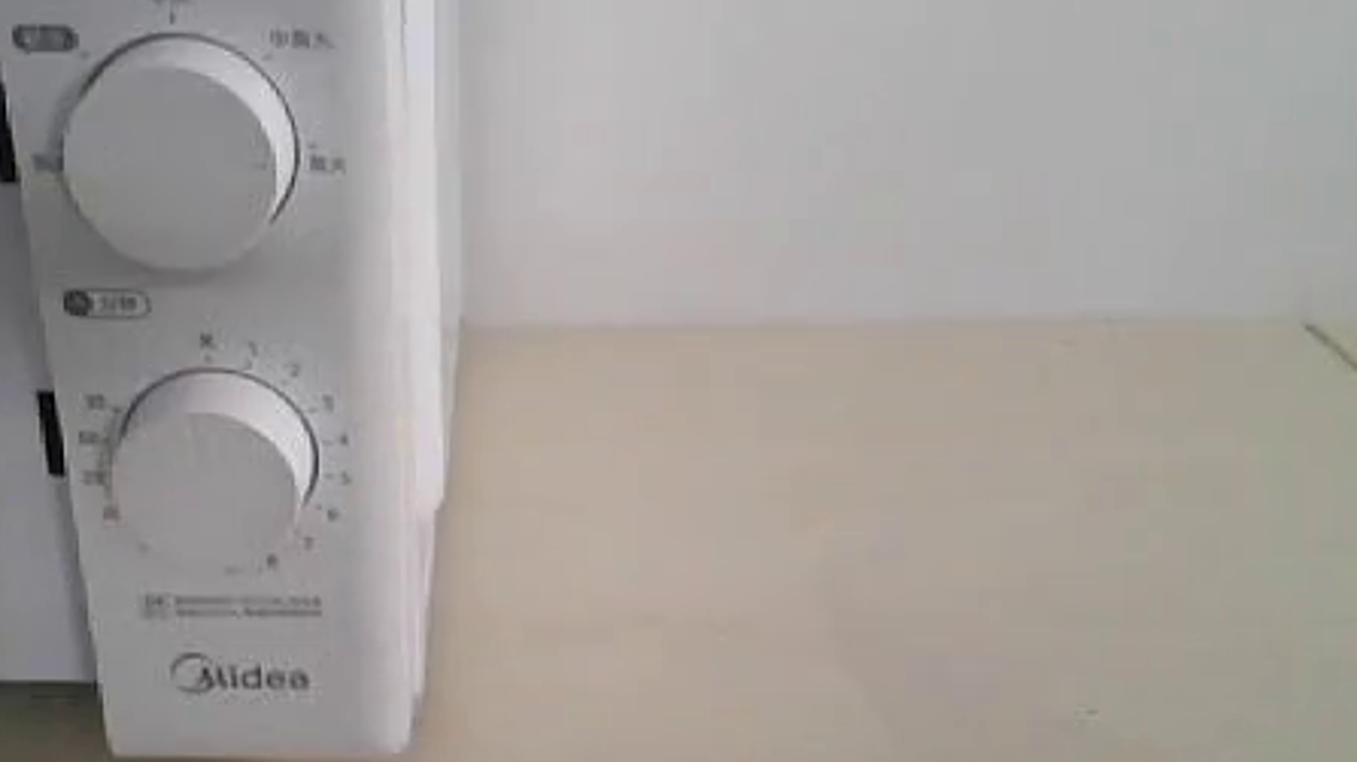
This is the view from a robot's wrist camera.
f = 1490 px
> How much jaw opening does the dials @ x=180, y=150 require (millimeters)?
46
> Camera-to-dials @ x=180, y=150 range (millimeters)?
302
